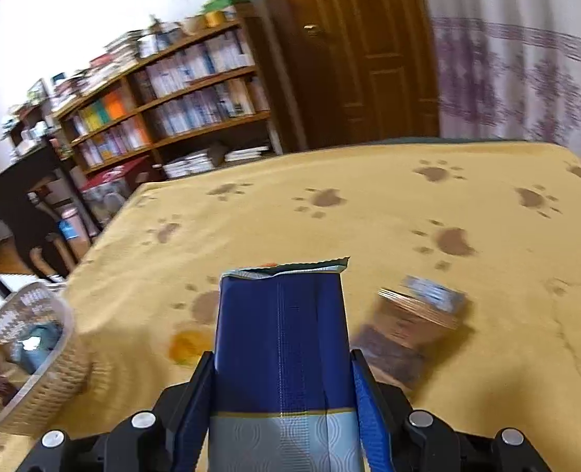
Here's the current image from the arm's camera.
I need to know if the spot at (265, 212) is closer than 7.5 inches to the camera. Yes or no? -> No
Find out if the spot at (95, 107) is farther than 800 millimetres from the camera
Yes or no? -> Yes
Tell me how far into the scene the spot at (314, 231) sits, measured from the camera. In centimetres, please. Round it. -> 35 centimetres
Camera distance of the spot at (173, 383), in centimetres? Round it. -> 24 centimetres
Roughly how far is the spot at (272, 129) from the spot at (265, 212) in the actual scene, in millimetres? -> 1336 millimetres
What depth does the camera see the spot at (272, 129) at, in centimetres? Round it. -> 163 centimetres
